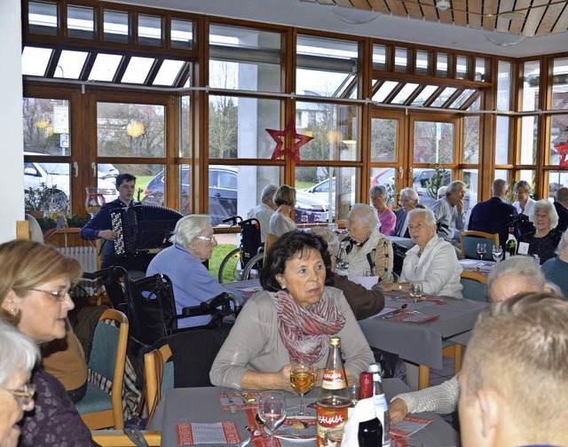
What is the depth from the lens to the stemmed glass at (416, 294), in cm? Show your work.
Opposite edges: (416, 282), (416, 303)
True size across the line of sight ≈ 13.9 cm
Size in pixels = 303 - 282 = 21 px
Focal length ≈ 710 px
Depth = focal length × true size / size in pixels = 710 × 13.9 / 21 = 470.0 cm
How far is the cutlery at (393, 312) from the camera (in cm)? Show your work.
Opposite edges: (382, 318), (407, 305)
True size across the line of sight ≈ 18.5 cm
Size in pixels = √((407 - 382)² + (318 - 305)²) = 28 px
Depth = focal length × true size / size in pixels = 710 × 18.5 / 28 = 469.1 cm
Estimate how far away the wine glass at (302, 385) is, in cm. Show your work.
Opposite edges: (302, 362), (302, 415)
True size across the line of sight ≈ 19.2 cm
Size in pixels = 415 - 362 = 53 px
Depth = focal length × true size / size in pixels = 710 × 19.2 / 53 = 257.2 cm
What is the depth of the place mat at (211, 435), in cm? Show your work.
Opposite edges: (176, 435), (238, 432)
True size across the line of sight ≈ 20.7 cm
Size in pixels = √((238 - 176)² + (435 - 432)²) = 62 px
Depth = focal length × true size / size in pixels = 710 × 20.7 / 62 = 237.0 cm
